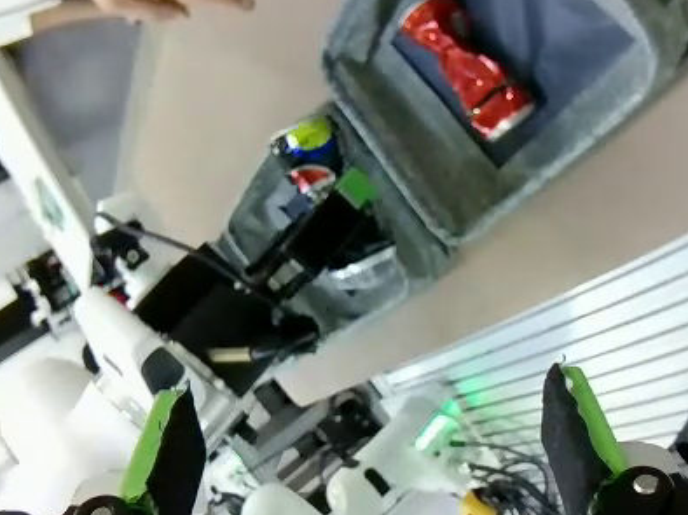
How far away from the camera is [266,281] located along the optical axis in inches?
15.93

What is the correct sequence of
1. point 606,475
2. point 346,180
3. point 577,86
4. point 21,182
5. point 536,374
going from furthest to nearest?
1. point 21,182
2. point 536,374
3. point 577,86
4. point 346,180
5. point 606,475

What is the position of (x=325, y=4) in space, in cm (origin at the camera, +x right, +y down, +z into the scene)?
(-1.9, -26.0, 62.6)

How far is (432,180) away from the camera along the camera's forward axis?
578 millimetres

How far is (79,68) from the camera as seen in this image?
12.321 feet

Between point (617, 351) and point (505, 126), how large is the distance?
0.433 m

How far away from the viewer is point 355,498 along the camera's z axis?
103.2 centimetres

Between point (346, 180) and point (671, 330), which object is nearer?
point (346, 180)

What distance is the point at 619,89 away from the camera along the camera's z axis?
430 millimetres

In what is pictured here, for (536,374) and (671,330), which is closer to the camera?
(671,330)

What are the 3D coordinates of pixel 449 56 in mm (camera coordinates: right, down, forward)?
(84, -160, 489)

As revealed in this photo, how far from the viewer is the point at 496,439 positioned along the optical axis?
3.530 feet

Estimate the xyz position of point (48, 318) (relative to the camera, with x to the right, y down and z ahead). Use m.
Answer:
(-2.752, 0.588, 5.528)

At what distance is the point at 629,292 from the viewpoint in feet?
2.314

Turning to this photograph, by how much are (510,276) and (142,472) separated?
1.868 feet

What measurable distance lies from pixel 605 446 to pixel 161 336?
29.1 cm

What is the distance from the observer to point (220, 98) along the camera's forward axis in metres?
0.877

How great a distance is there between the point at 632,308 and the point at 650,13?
460mm

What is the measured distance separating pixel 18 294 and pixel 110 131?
249.7 centimetres

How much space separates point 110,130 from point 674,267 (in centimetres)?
380.5

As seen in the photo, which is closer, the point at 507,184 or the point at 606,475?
the point at 606,475

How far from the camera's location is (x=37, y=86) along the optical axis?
4628 millimetres

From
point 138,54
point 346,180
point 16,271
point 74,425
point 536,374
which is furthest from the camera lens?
point 16,271
